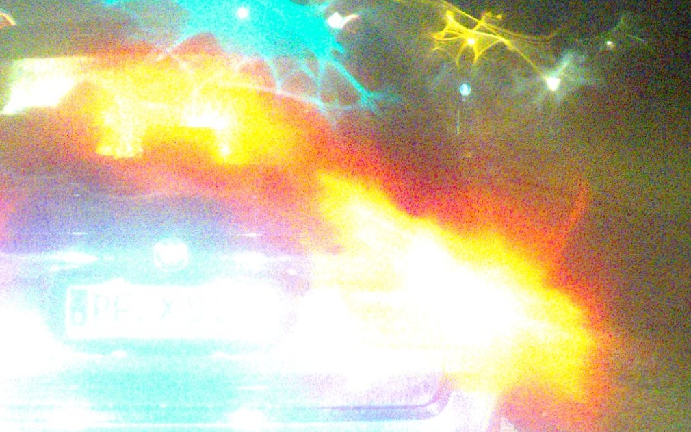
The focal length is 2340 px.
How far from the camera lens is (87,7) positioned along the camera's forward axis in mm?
5827

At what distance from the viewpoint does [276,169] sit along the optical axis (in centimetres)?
586

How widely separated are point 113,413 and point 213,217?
544mm

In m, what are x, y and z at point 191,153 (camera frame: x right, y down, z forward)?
(-0.38, -0.15, 5.85)

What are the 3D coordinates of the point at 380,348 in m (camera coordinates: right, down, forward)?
(0.09, 0.33, 5.89)

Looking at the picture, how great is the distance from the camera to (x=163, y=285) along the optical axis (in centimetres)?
587

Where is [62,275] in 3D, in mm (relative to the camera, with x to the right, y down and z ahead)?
(-704, 148, 5827)

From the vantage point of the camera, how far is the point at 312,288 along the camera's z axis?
19.3ft

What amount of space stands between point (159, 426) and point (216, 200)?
22.5 inches

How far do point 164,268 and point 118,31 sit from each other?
61 centimetres

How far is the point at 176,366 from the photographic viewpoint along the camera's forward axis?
586 centimetres

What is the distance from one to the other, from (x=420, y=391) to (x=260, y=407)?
0.40 metres

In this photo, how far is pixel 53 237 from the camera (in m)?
5.85

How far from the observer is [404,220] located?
5.89 meters

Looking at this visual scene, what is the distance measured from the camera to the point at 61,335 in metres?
5.83

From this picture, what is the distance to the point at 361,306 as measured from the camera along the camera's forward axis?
5905 millimetres

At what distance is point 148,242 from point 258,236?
276 millimetres

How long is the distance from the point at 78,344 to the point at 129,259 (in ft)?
0.81
